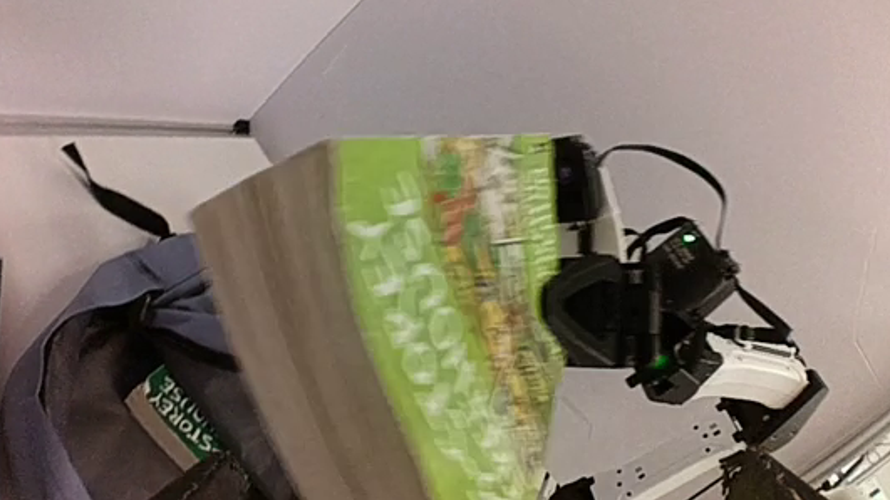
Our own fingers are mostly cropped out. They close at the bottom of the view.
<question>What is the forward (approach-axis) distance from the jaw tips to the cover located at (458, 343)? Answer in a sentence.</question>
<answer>In the gripper's forward direction, the gap from the tips to the cover located at (458, 343) measures 0.053 m.</answer>
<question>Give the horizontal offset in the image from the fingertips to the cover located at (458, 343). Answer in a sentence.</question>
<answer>The horizontal offset in the image from the tool tip to the cover located at (458, 343) is 0.010 m to the left.</answer>
